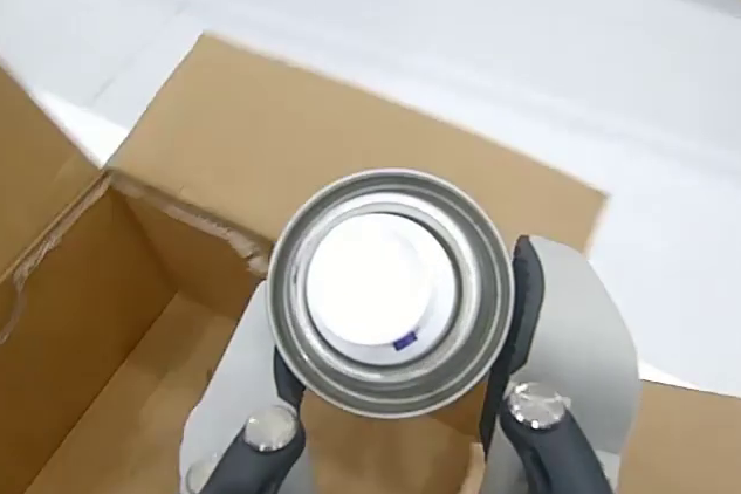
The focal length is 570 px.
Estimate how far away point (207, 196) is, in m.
0.34
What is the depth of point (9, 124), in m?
0.30
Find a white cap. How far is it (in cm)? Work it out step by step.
Pixel: (382, 283)
Endpoints: (381, 213), (381, 364)
Size in pixels = 364 − 213 = 151 px
Actual size ≈ 2.7 cm
Distance from the camera = focal length × actual size ÷ size in pixels = 570 × 2.7 ÷ 151 = 10.2 cm
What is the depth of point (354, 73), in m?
1.52
